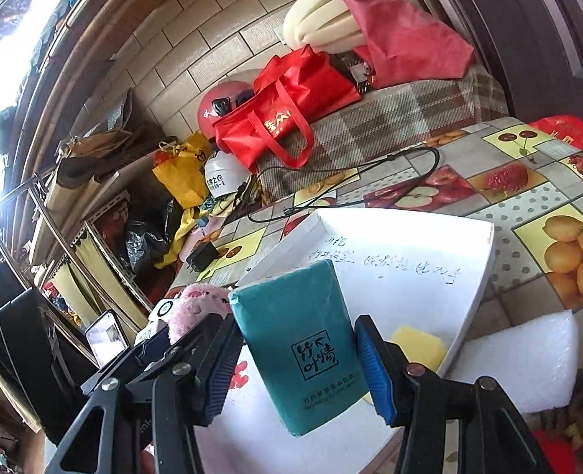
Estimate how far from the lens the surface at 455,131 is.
40.4 centimeters
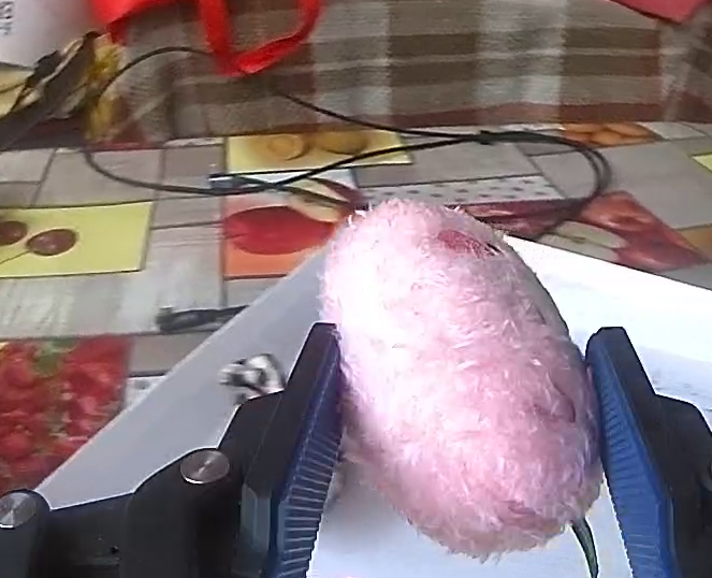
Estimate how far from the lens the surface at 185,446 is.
27.3 centimeters
